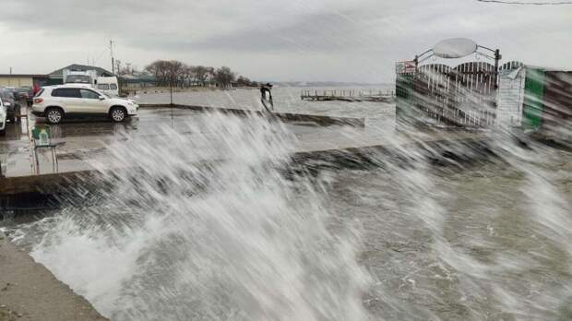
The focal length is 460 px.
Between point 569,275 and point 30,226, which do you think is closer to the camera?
point 569,275

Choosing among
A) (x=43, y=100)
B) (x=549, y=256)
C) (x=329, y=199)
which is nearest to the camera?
(x=549, y=256)

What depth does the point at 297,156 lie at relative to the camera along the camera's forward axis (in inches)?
452

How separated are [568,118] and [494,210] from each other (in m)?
8.19

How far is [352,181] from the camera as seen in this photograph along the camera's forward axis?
37.0 feet

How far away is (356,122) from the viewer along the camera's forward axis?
19781mm

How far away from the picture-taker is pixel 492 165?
520 inches

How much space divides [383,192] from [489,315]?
538 centimetres

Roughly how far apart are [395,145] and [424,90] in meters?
4.41

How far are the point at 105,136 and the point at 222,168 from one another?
22.8ft

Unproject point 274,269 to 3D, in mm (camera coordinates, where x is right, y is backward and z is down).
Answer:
(-155, -6203, 1467)

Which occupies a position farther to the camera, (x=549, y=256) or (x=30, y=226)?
(x=30, y=226)

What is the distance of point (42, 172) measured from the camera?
8.80m

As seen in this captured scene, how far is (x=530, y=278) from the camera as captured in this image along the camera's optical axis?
5895 millimetres

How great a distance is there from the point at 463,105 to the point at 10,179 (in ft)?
45.0

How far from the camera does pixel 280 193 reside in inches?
399

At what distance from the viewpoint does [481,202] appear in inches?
369

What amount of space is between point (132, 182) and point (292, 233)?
3829mm

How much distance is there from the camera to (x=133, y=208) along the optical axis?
8.87 metres

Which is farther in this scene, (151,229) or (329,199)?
(329,199)

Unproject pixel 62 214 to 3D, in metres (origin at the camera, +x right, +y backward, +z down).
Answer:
(-4.12, -8.52, 0.99)

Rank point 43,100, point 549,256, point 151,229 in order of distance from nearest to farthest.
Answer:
point 549,256
point 151,229
point 43,100

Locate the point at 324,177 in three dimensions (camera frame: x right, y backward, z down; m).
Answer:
(0.96, -11.54, 0.43)
